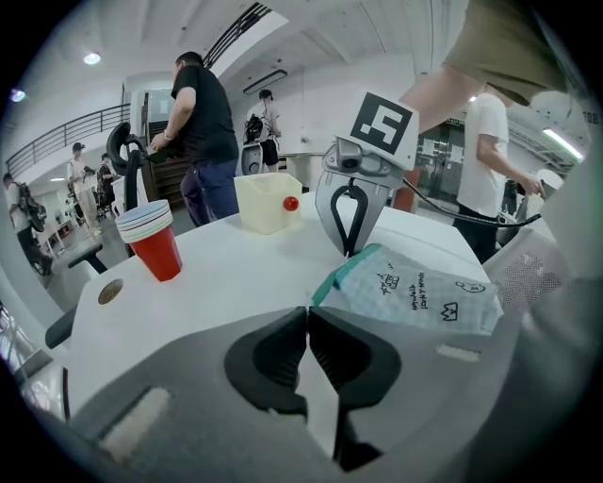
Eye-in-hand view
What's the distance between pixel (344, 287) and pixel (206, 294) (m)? 0.161 metres
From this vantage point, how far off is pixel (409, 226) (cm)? 32.6 centimetres
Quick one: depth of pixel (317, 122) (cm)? 213.4 centimetres
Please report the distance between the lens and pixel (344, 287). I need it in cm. 14.2 centimetres
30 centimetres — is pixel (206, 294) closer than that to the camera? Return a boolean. true
